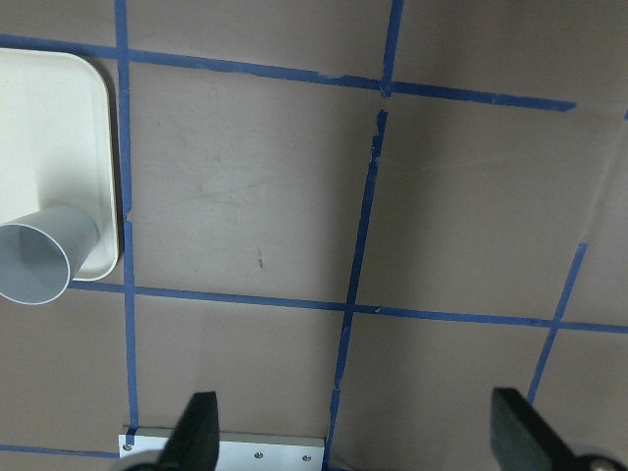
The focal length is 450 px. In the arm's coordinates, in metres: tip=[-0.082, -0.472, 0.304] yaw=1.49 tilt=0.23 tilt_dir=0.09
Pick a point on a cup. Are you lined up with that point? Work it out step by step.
Cup: at (33, 269)
Going straight down, the gripper lands at: (317, 190)
Gap right in the picture ≈ -0.270 m
Gap up in the picture ≈ -0.058 m
Picture right, in the arm's axes = (cos(yaw), sin(yaw)) = (cos(1.49), sin(1.49)) = (0.081, 0.997)
Picture up, in the arm's axes = (-sin(yaw), cos(yaw)) = (-0.997, 0.081)
Move = gap right * picture right + gap up * picture up = -0.270 * (0.081, 0.997) + (-0.058) * (-0.997, 0.081) = (0.036, -0.274) m
Goal = tip + move = (-0.082, -0.472) + (0.036, -0.274) = (-0.046, -0.746) m
Distance to move = sqrt(0.036^2 + (-0.274)^2) = 0.276 m
Lined up (within 0.02 m)? 0.276 >= 0.02, so no
